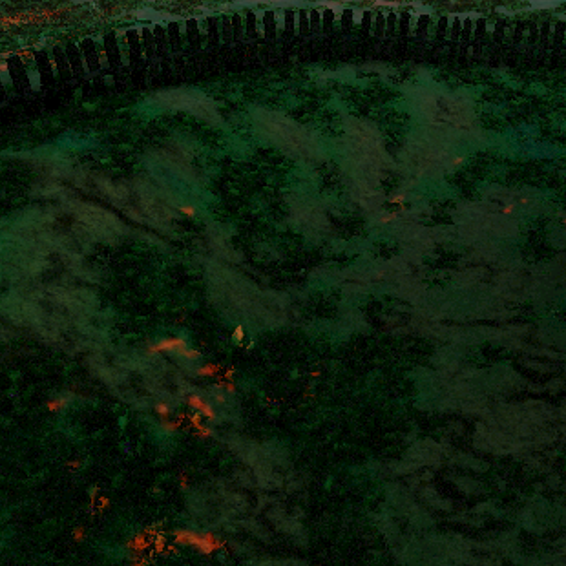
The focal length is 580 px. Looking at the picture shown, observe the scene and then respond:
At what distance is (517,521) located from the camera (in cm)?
707

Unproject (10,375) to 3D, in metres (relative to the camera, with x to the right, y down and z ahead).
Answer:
(-3.24, 1.17, 7.31)

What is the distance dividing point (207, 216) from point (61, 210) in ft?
9.92

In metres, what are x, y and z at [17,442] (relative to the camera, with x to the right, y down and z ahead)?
(-3.08, 1.91, 6.97)

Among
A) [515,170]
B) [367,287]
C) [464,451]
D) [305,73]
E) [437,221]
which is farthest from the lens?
[305,73]

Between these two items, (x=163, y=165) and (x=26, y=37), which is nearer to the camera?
(x=163, y=165)

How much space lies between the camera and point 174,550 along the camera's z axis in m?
6.30

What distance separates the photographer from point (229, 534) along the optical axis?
689 cm

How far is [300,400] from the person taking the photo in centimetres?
967

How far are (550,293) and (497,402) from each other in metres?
3.53

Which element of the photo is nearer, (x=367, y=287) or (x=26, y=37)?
(x=367, y=287)

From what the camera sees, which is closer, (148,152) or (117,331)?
(117,331)

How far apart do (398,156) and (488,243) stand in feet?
14.0

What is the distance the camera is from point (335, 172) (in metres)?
15.7

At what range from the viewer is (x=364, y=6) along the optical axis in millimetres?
29475

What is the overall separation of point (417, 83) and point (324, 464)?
46.0ft

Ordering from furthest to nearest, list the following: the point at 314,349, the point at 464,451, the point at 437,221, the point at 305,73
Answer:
1. the point at 305,73
2. the point at 437,221
3. the point at 314,349
4. the point at 464,451

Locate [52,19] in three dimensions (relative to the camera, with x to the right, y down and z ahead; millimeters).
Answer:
(-9922, -11143, 29947)

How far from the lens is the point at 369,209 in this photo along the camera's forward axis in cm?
1524

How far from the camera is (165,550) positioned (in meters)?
6.37

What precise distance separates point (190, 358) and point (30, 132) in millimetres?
5683

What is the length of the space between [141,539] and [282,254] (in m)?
7.88

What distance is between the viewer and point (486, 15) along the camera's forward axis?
26.9 metres
